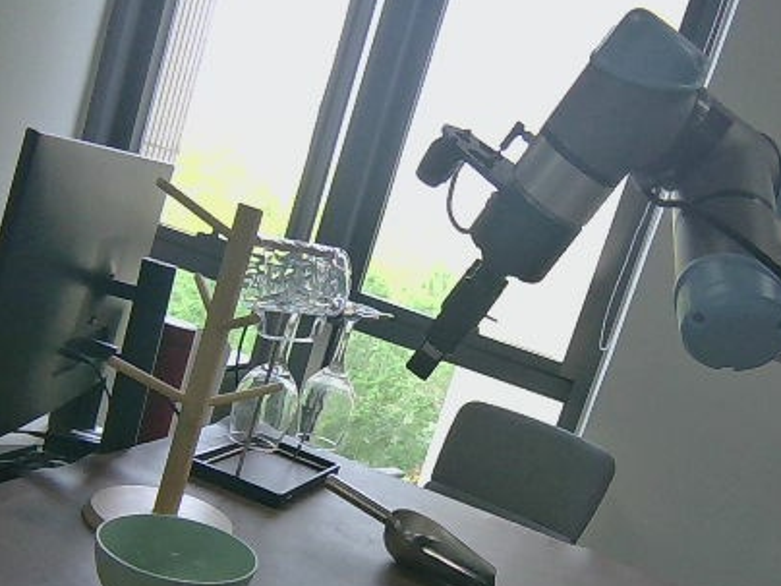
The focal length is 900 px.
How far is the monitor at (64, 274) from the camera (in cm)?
98.7
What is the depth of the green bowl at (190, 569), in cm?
74.2
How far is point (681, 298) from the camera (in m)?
0.638
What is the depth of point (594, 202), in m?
0.690
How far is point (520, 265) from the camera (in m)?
0.703
